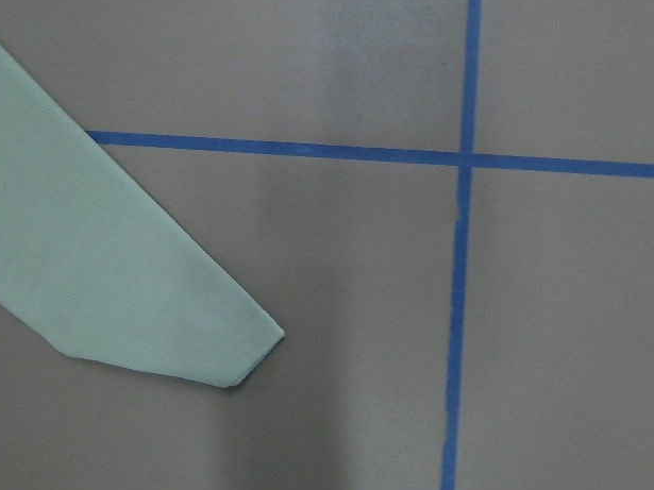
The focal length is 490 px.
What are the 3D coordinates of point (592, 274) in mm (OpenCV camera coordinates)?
(190, 21, 350)

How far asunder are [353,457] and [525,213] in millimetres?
216

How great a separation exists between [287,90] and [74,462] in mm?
322

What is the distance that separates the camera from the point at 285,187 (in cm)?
37.0

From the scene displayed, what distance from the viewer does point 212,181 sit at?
374 millimetres

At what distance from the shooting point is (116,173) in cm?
37.9

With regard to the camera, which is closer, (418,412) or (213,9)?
(418,412)

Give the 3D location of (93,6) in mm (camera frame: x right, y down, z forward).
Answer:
(-186, -189, 389)

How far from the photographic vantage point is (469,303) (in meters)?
0.355

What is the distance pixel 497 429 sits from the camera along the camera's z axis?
34.9 centimetres

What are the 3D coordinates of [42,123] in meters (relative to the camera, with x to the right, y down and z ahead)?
(-0.224, -0.095, 0.386)

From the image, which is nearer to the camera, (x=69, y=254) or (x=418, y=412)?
(x=418, y=412)

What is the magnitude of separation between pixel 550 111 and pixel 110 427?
0.402 metres

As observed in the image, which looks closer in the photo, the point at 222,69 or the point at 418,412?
the point at 418,412

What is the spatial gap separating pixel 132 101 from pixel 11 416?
258 mm

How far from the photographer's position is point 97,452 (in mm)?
370

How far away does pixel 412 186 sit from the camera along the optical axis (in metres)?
0.363

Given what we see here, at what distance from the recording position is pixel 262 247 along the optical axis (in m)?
0.369

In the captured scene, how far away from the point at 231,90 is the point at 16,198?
0.188 meters

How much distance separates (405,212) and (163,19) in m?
0.242

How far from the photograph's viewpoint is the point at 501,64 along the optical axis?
362 millimetres
